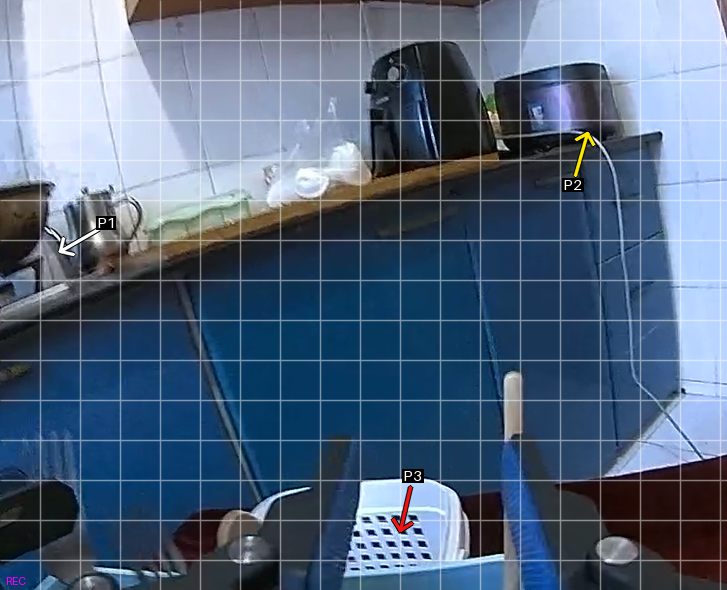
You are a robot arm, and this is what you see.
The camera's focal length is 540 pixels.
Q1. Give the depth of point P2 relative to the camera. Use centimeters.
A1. 120.7 cm

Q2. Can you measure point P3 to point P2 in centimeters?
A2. 118.1 cm

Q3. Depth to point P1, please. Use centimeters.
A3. 95.0 cm

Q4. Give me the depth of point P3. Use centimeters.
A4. 29.9 cm

